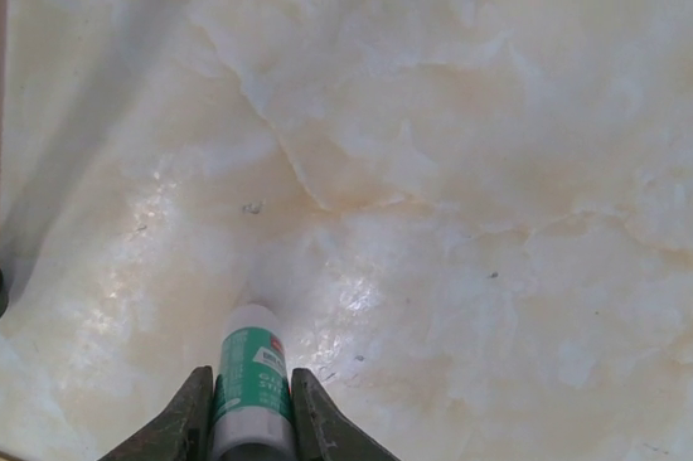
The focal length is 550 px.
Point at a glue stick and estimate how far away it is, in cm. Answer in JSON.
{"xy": [242, 418], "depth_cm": 10.2}
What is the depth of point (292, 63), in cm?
16.7
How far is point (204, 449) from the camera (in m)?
0.088
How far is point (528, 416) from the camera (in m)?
0.208
